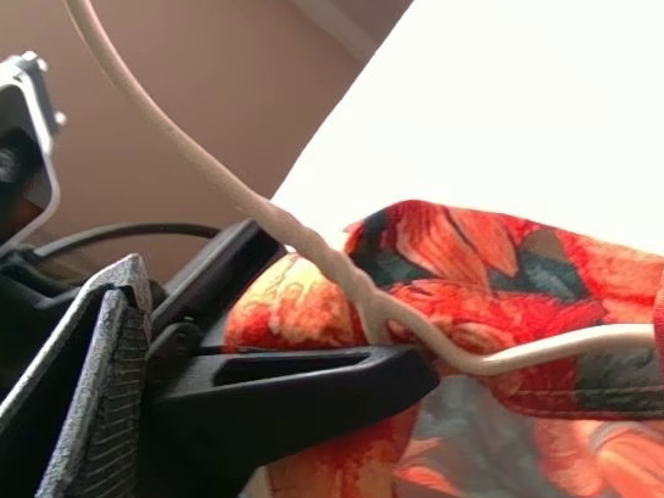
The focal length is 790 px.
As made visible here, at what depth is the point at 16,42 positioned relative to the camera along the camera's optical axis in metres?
1.441

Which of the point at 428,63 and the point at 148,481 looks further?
the point at 428,63

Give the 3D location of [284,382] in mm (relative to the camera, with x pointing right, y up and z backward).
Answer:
(-10, -29, -166)

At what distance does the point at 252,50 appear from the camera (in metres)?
1.658

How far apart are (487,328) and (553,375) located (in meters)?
0.016

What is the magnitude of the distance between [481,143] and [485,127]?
0.059 feet

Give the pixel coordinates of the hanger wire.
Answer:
(323, 261)

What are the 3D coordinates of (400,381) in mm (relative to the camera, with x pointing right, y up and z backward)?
(13, -26, -153)

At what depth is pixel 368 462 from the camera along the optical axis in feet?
0.546

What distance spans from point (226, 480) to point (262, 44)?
1.548 m

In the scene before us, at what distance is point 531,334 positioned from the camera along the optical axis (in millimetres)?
155

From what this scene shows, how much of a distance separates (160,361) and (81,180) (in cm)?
146.7

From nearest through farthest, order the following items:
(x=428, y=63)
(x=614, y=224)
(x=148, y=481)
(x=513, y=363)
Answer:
1. (x=513, y=363)
2. (x=148, y=481)
3. (x=614, y=224)
4. (x=428, y=63)

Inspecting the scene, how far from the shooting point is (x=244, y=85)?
1.663 meters

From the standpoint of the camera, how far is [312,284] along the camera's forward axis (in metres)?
0.173

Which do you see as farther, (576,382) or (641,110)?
(641,110)

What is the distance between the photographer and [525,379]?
0.153m

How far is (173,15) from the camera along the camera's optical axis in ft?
5.178
